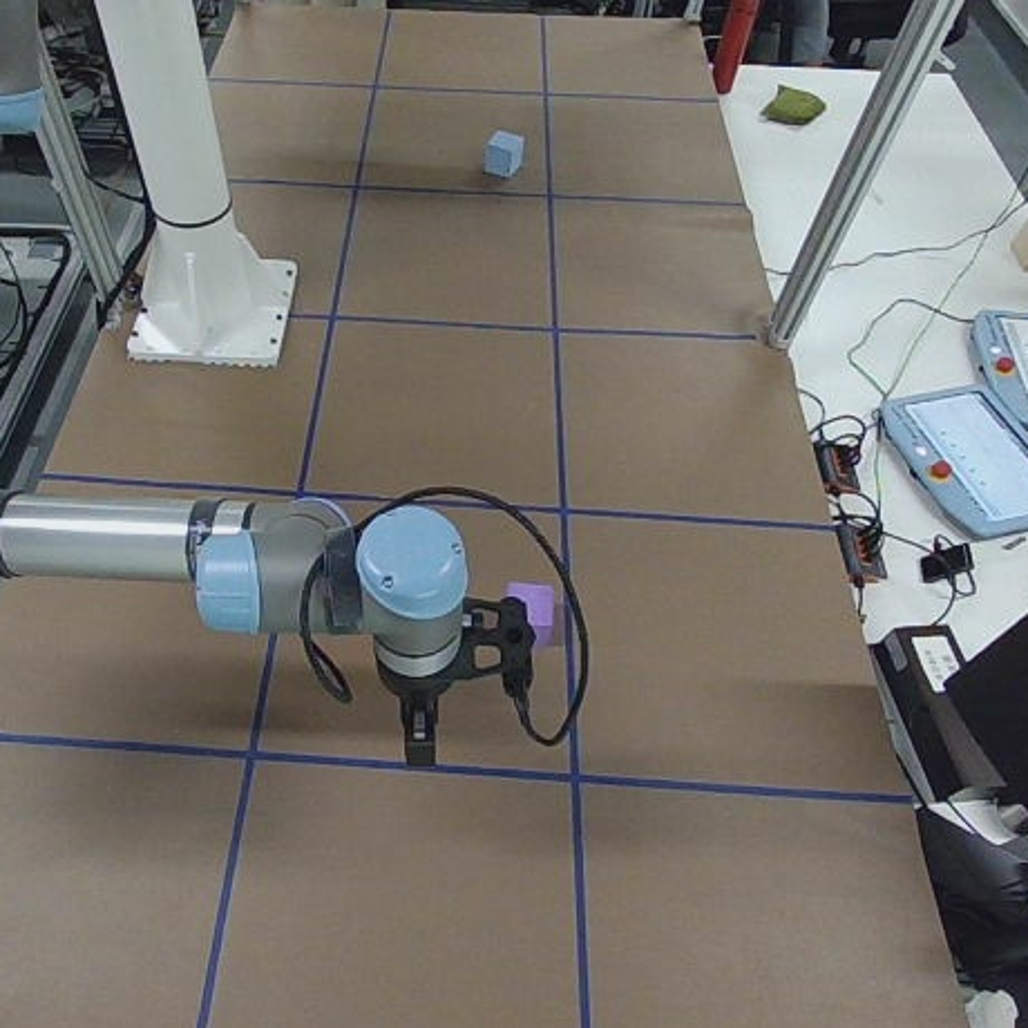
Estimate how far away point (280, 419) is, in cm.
134.3
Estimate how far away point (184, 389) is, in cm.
136.8
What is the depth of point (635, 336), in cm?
145.5
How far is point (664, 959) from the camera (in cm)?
89.1
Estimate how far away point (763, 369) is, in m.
1.40
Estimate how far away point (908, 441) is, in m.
1.41
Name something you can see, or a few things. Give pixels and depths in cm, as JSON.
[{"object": "green bean bag", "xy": [794, 106], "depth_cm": 203.6}, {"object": "aluminium frame post", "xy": [921, 39], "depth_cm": 101.7}]
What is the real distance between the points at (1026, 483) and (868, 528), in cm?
33.5
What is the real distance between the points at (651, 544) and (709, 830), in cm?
40.3
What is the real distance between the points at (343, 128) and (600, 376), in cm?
90.3
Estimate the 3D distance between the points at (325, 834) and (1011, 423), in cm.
135.0
